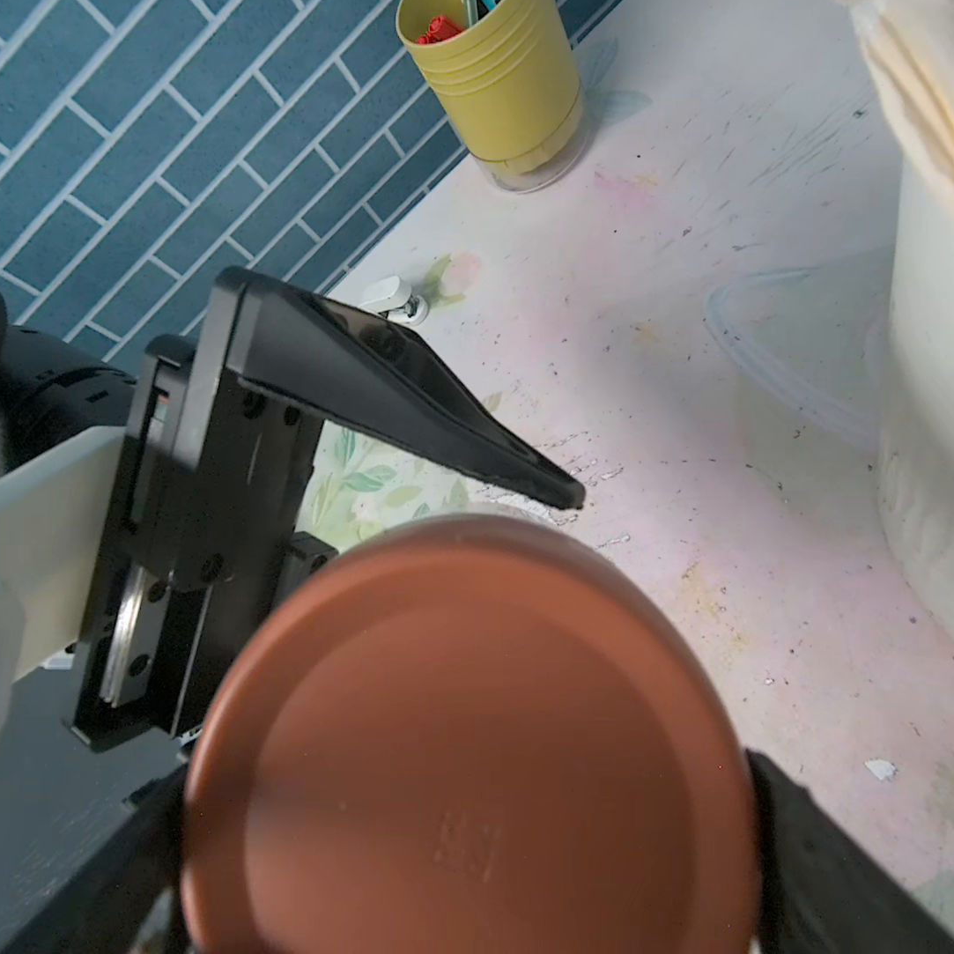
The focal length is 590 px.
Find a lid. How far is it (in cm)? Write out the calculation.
Position in the image: (462, 758)
Endpoints: (204, 734), (735, 734)
Size in the image = 735 − 204 = 531 px
Actual size ≈ 7.0 cm
Distance = focal length × actual size ÷ size in the image = 590 × 7.0 ÷ 531 = 7.8 cm
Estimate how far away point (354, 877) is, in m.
0.08
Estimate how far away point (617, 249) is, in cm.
49.4
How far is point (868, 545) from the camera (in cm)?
34.5
